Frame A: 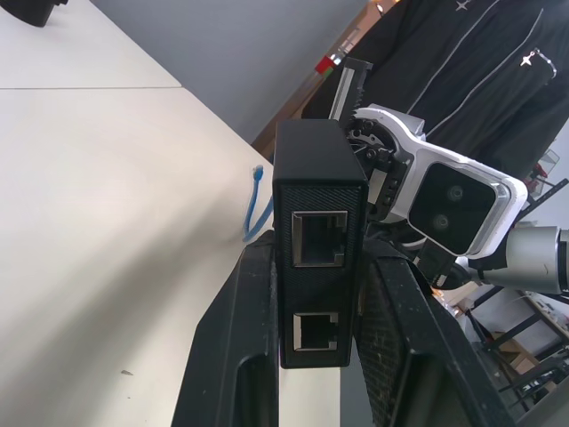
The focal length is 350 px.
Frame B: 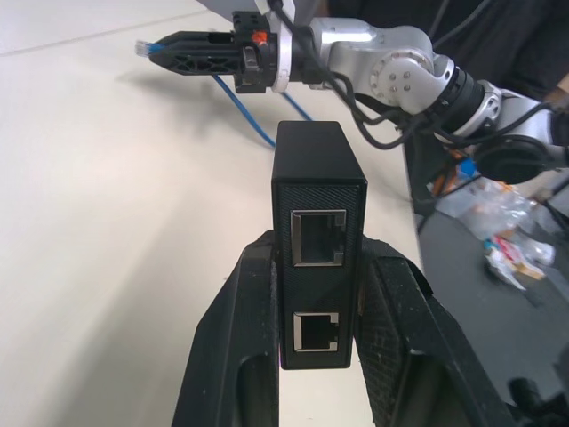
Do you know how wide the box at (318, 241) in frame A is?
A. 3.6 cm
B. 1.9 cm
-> B.
